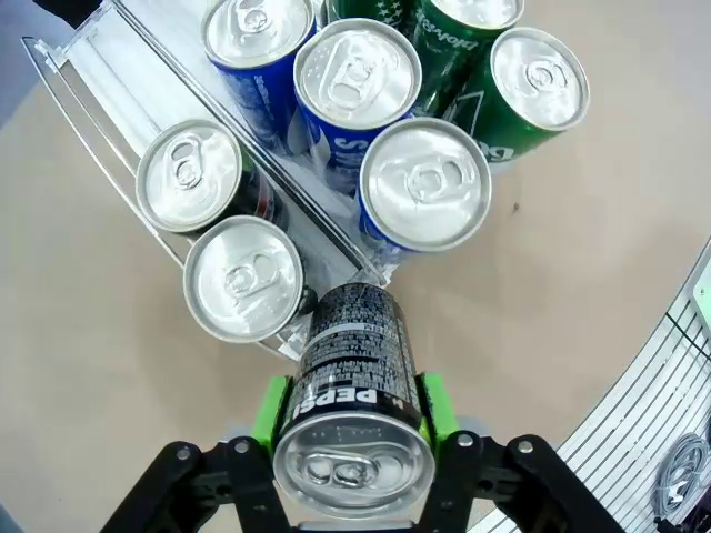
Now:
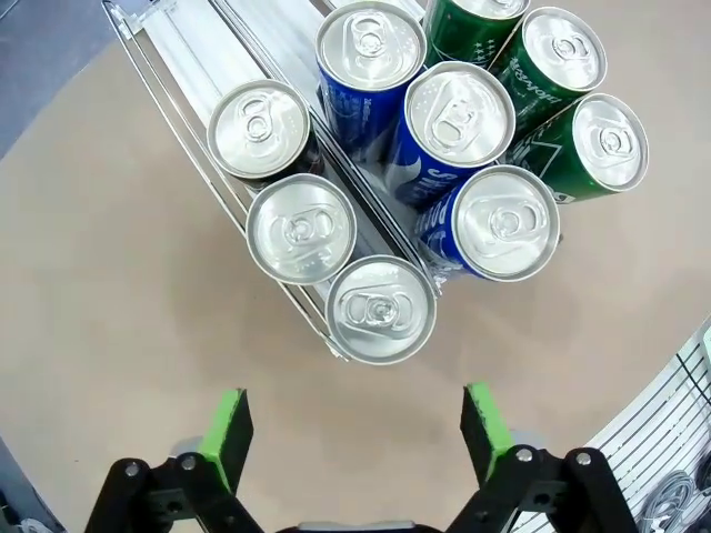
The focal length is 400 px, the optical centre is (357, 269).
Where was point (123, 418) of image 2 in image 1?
[93, 455]
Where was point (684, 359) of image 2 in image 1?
[676, 318]
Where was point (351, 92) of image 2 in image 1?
[239, 73]
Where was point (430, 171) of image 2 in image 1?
[337, 142]
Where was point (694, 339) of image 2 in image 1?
[684, 295]
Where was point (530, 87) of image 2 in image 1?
[440, 36]
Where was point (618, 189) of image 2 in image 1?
[559, 127]
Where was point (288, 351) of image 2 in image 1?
[241, 366]
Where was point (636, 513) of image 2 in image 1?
[651, 483]
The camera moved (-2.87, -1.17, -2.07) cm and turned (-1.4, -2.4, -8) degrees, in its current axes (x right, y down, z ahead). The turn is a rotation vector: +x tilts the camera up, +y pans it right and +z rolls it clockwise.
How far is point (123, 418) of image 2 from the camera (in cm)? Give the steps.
Same point in image 1: (93, 455)
Lens distortion: too large to triangulate
Depth ≈ 31.3 cm
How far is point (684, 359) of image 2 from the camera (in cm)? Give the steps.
Same point in image 1: (676, 318)
Lens distortion: too large to triangulate
Depth ≈ 44.7 cm
